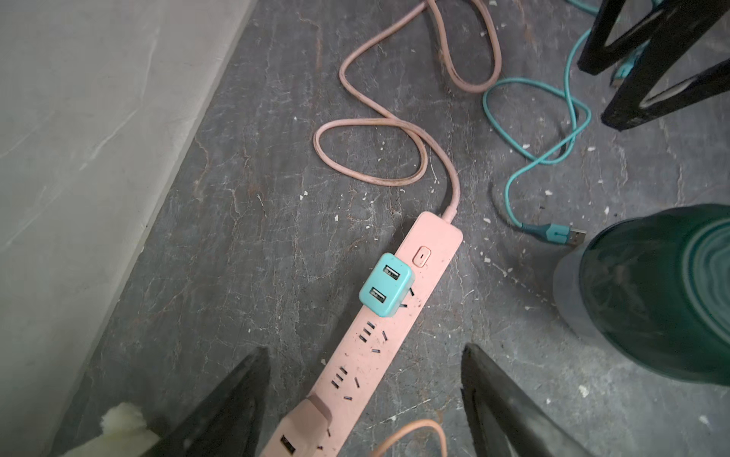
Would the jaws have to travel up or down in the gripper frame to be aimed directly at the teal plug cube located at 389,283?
Down.
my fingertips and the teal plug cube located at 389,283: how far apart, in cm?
Roughly 9.2 centimetres.
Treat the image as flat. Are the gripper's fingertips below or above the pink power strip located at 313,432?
Above.
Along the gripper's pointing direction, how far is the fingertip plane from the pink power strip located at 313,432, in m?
Roughly 0.035 metres.
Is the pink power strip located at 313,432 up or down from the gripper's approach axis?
Down.
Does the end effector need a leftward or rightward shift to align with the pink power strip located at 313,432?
Left.
